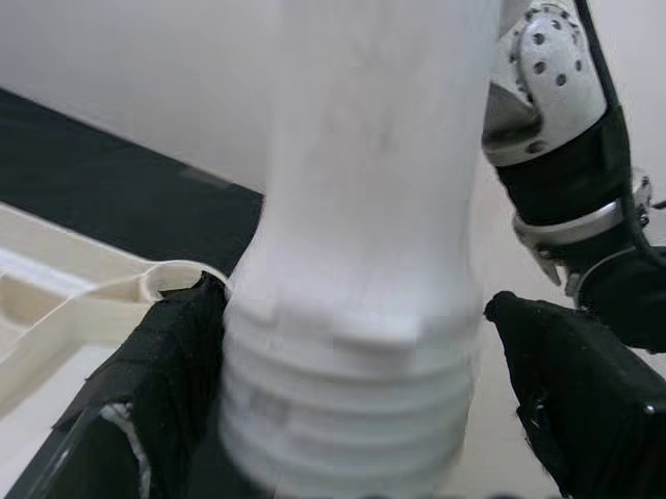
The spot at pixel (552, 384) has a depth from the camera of 0.078 m.
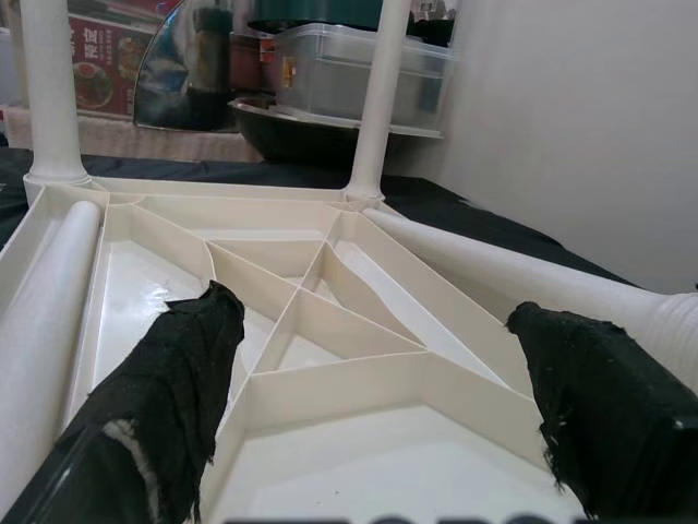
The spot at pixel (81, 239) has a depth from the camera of 0.307 m.
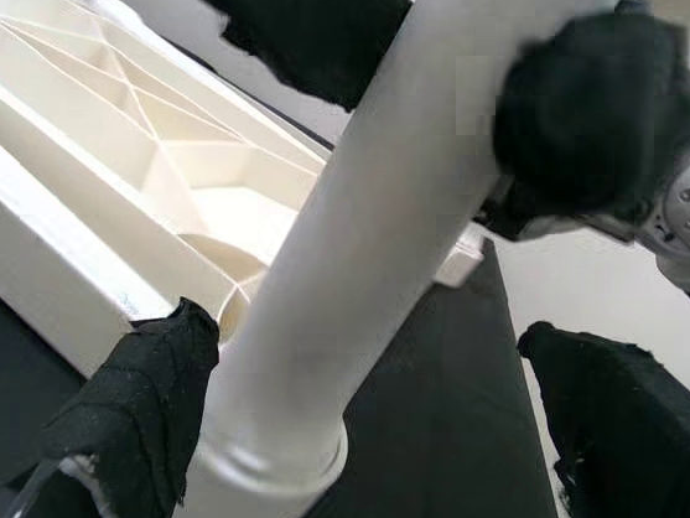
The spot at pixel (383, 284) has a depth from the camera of 0.139 m.
